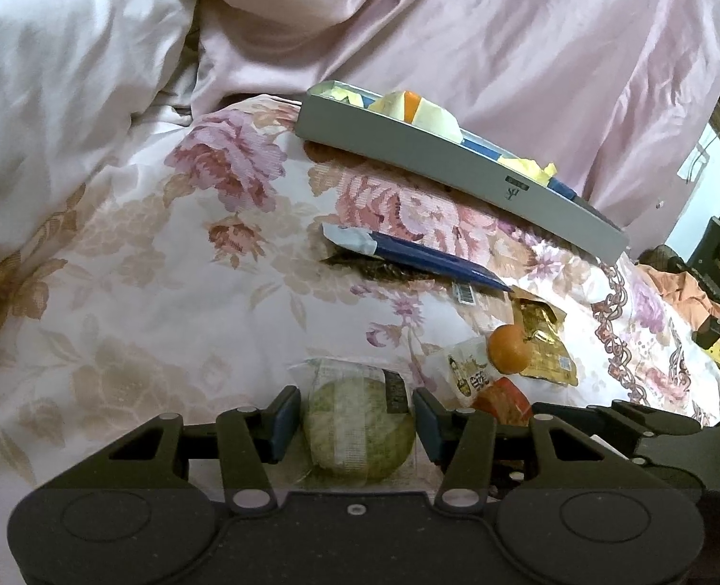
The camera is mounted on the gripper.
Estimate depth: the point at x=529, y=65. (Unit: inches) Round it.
18
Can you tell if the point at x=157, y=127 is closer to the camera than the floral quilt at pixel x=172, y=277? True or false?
False.
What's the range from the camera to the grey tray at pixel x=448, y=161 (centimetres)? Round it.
26
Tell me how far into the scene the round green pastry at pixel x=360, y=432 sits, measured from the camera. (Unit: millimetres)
124
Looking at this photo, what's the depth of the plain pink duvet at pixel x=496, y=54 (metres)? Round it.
0.46
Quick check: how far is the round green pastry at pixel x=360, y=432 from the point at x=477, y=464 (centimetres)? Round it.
6
